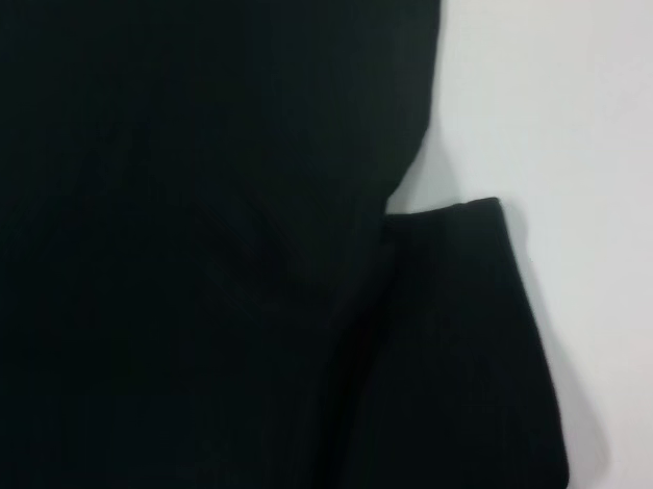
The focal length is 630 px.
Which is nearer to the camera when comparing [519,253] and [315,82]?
[519,253]

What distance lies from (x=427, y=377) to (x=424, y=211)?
0.061 m

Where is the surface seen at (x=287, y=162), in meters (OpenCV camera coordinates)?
(-0.016, -0.033, 0.258)

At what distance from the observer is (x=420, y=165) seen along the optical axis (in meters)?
0.243

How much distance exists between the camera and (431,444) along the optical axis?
203mm

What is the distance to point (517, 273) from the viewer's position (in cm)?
21.6

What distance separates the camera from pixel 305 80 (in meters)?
0.272

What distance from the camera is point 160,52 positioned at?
0.298m

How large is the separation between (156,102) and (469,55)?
138 millimetres

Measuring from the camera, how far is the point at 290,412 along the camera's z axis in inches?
8.58

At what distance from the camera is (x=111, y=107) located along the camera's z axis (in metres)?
0.292

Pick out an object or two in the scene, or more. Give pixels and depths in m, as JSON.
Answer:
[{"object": "sleeve", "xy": [463, 340], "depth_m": 0.212}]

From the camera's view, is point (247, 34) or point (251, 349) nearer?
point (251, 349)

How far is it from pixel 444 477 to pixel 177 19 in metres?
0.235

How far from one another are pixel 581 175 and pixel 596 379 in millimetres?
73

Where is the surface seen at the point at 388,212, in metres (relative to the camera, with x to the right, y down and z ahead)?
(0.024, -0.012, 0.241)

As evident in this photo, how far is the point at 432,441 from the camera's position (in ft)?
0.667
